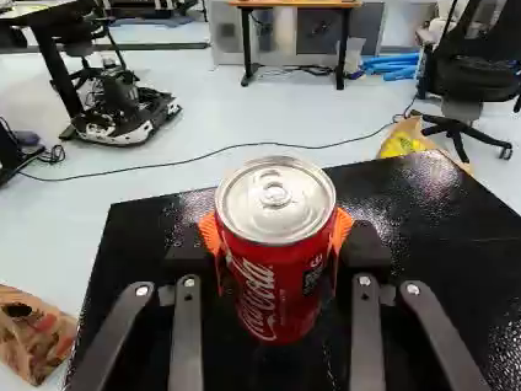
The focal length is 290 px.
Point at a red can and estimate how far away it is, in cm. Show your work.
Pixel: (275, 210)
Edges: (225, 249), (328, 249)
Span in pixels = 328 - 225 = 103 px
Real span ≈ 4.9 cm
Distance = focal length · real span / span in pixels = 290 · 4.9 / 103 = 13.8 cm
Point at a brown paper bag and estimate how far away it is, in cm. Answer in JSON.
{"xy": [26, 332], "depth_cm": 75.9}
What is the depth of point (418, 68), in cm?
251.1
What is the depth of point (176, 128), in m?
2.104
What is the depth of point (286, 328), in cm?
17.3
